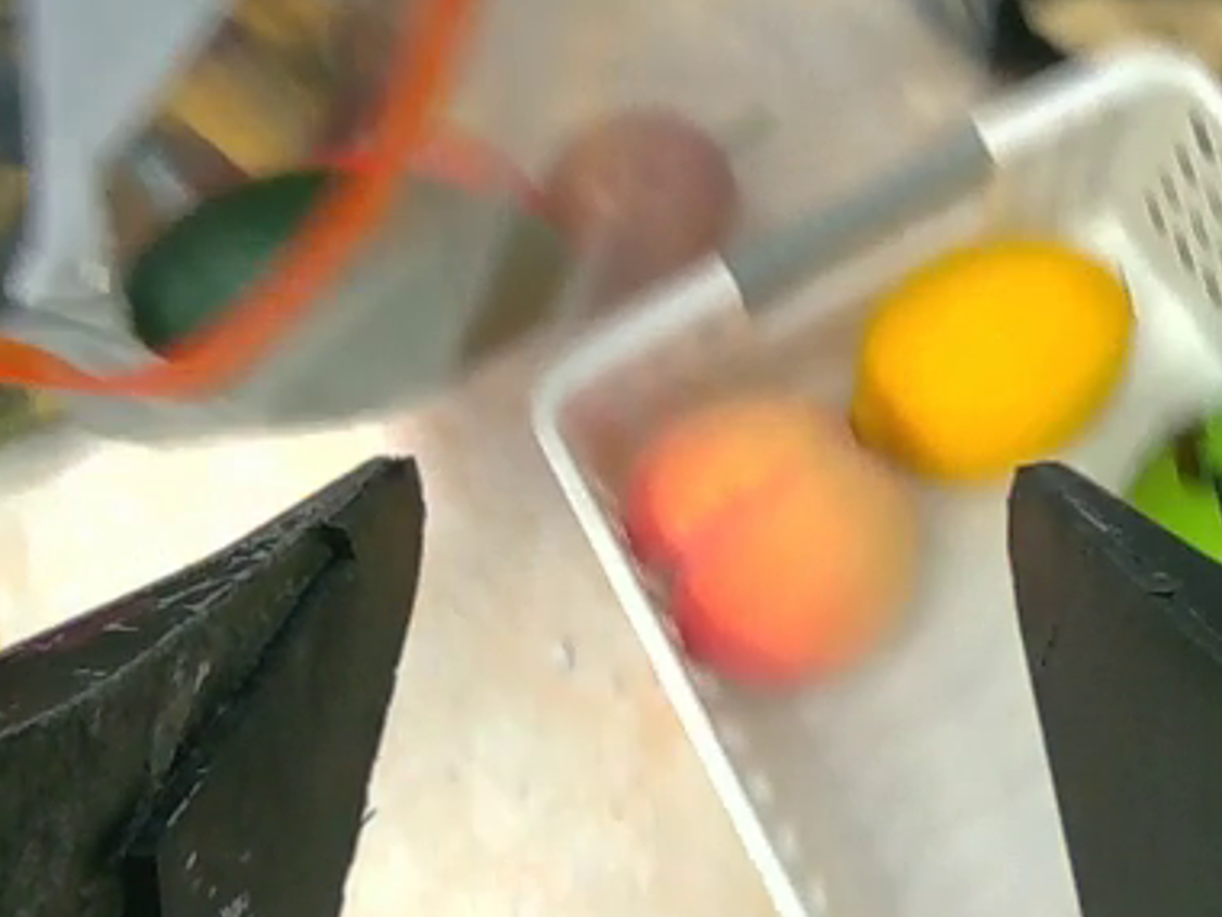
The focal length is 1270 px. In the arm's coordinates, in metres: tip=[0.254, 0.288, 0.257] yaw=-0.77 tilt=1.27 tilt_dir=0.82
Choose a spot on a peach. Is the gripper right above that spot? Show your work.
Peach: pixel (783, 535)
Where the gripper would land: (763, 668)
Offset right in the image ≈ 0.005 m
Offset up in the image ≈ 0.030 m
Image right, in the arm's axes = (cos(yaw), sin(yaw)) = (cos(-0.77), sin(-0.77)) = (0.718, -0.696)
Image up, in the arm's axes = (-sin(yaw), cos(yaw)) = (0.696, 0.718)
Move = offset right × image right + offset up × image up = 0.005 × (0.718, -0.696) + 0.030 × (0.696, 0.718) = (0.024, 0.018) m
Target = tip + move = (0.254, 0.288) + (0.024, 0.018) = (0.278, 0.306) m
Length of the move = √(0.024² + 0.018²) = 0.030 m
Lined up (within 0.02 m)? 0.030 ≥ 0.02, so no
